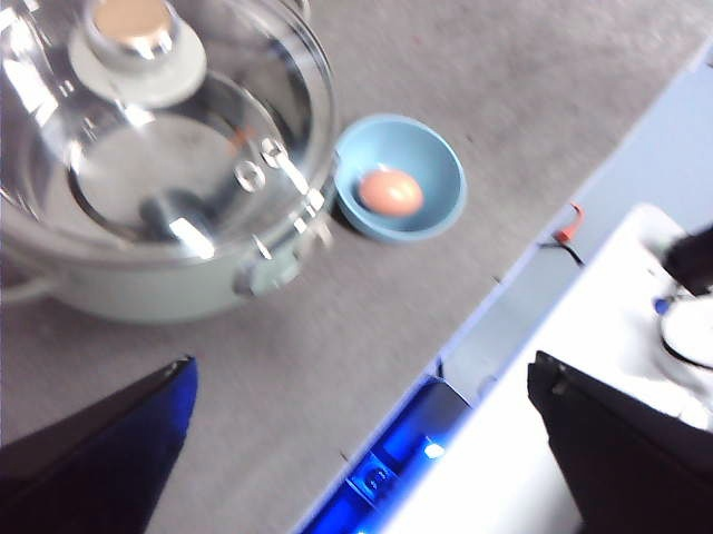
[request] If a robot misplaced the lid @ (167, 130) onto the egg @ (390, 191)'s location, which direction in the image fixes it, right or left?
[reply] Left
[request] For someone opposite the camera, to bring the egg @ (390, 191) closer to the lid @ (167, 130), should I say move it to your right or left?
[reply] Right
